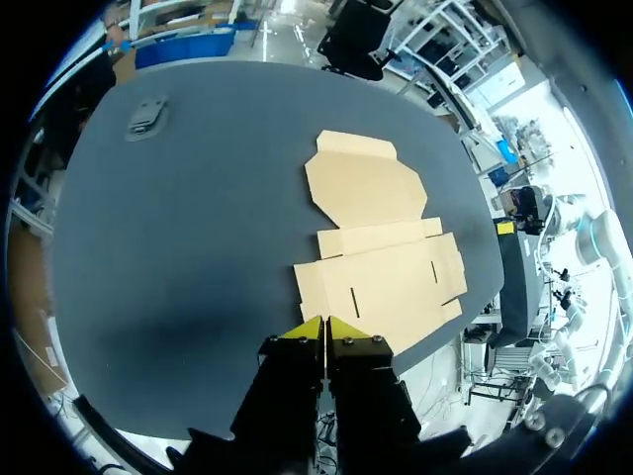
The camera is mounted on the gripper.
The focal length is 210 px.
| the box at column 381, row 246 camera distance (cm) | 33.1 |
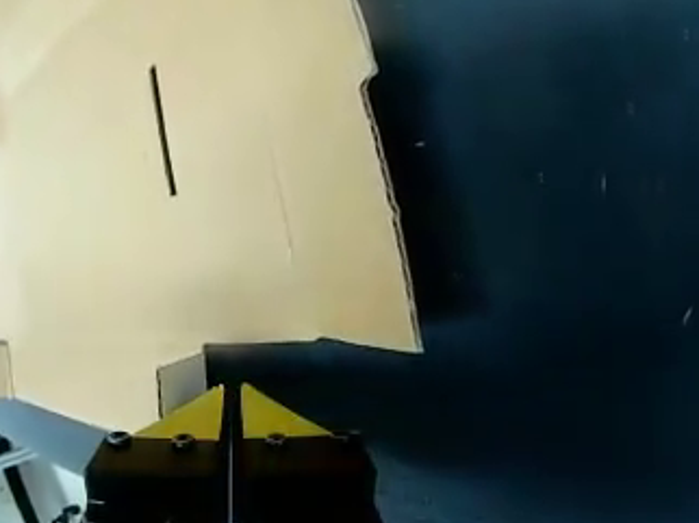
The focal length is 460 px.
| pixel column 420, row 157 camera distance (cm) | 9.6 |
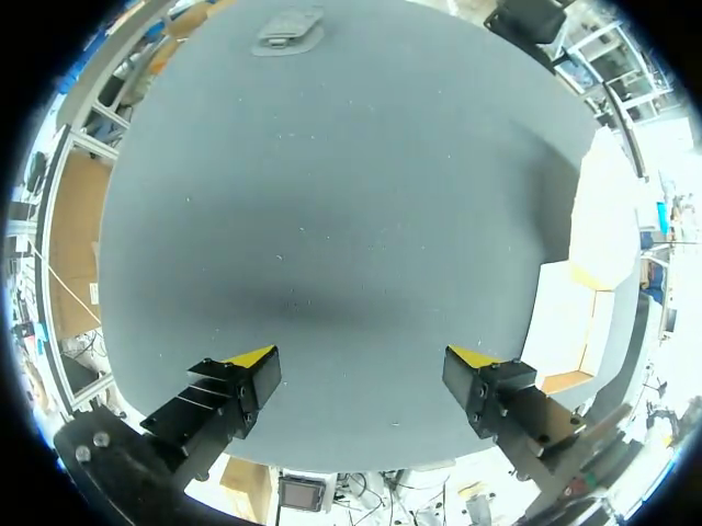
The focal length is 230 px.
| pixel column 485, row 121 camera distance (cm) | 19.2 |
